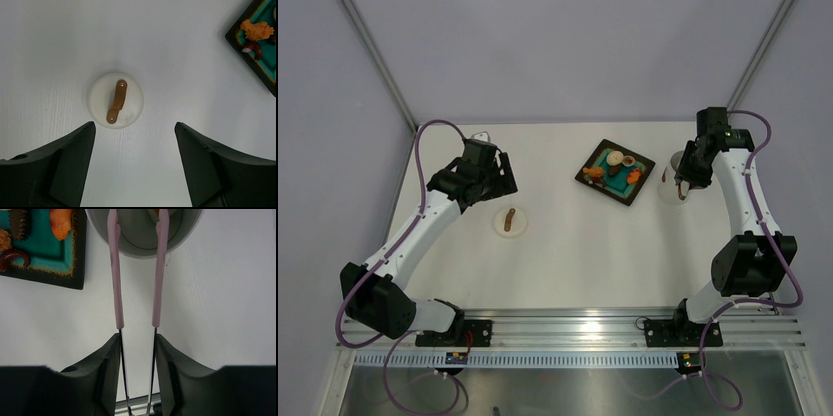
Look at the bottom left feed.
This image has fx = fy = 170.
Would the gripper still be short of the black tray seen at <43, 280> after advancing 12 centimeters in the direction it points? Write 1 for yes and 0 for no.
1
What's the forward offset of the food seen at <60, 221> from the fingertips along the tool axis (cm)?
19.7
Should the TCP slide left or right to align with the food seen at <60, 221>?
left
